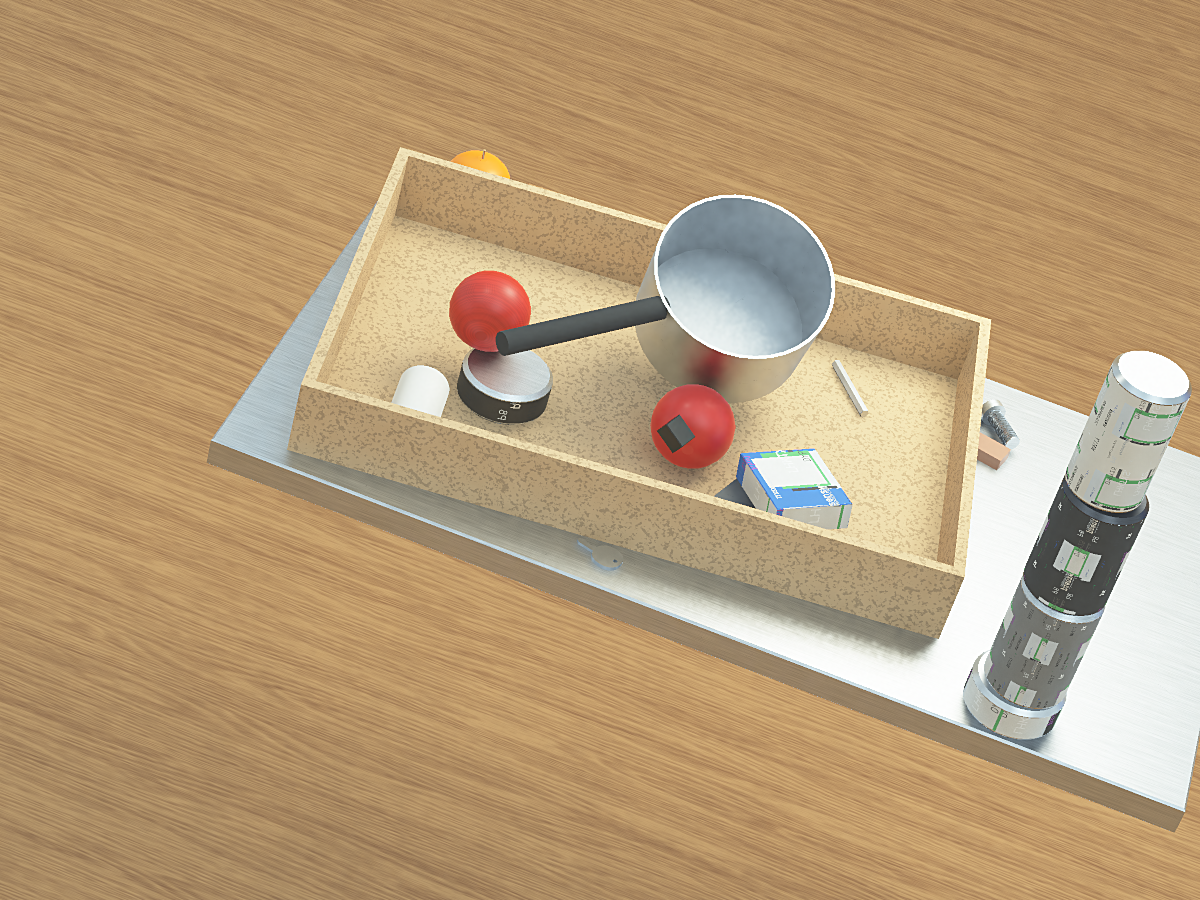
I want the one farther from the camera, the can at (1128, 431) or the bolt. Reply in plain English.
The more distant is the bolt.
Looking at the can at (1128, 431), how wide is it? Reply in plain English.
Probably around 0.06 metres.
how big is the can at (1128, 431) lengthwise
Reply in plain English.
That's around 0.13 metres.
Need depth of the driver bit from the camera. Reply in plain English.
I'd say 2.85 metres.
